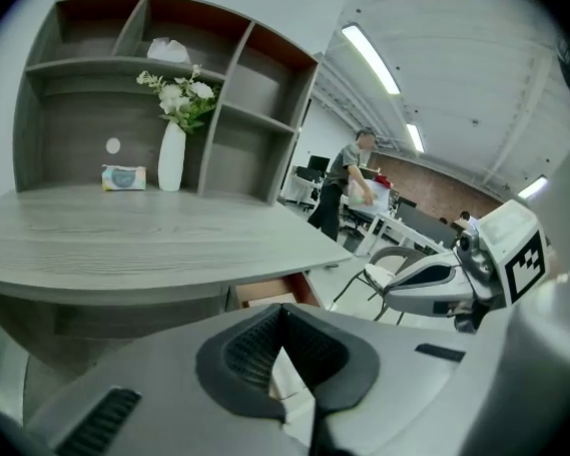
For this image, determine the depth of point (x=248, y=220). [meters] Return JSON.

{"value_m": 0.359}

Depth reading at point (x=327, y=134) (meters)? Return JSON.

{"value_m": 3.733}

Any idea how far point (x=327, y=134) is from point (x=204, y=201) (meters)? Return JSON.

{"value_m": 4.402}

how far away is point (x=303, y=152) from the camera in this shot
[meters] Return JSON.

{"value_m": 3.686}

